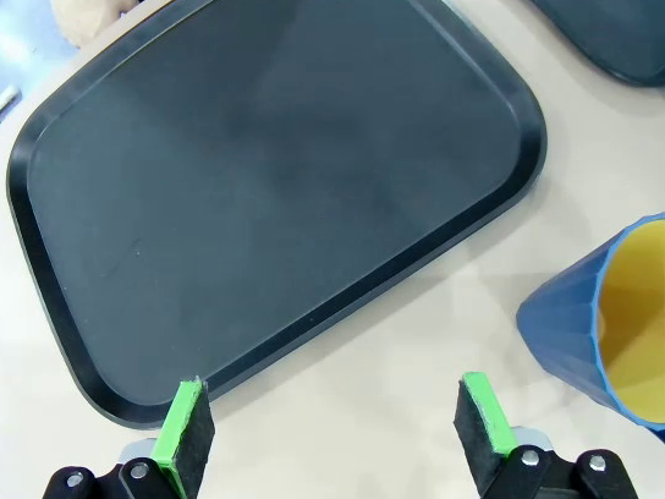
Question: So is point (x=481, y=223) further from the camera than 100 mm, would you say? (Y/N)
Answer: Y

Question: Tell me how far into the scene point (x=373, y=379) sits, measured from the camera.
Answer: About 242 mm.

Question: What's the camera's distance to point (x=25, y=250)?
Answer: Somewhere near 265 mm.

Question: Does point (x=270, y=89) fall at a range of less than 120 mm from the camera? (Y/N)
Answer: N

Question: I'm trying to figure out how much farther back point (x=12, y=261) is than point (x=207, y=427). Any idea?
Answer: Close to 154 mm.

